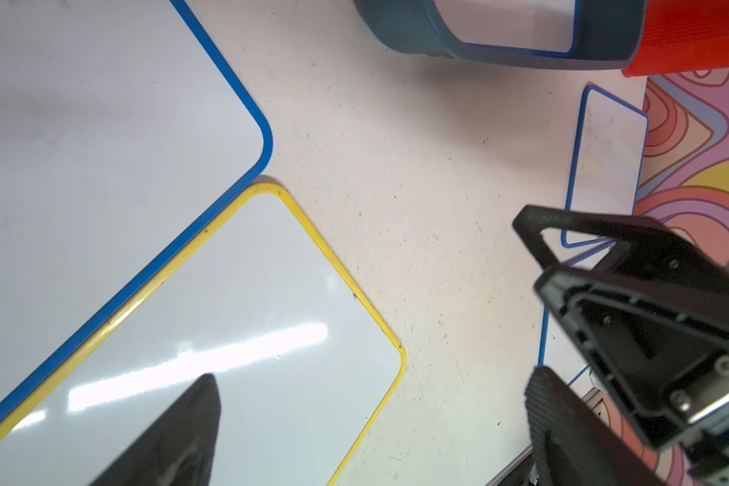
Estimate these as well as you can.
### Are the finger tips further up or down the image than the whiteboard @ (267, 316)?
down

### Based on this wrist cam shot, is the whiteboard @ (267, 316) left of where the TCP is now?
yes

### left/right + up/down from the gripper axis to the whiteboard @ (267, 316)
left 0.058 metres / down 0.074 metres

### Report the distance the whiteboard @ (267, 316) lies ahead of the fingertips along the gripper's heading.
0.103 metres

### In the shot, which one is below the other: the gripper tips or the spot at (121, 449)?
the spot at (121, 449)

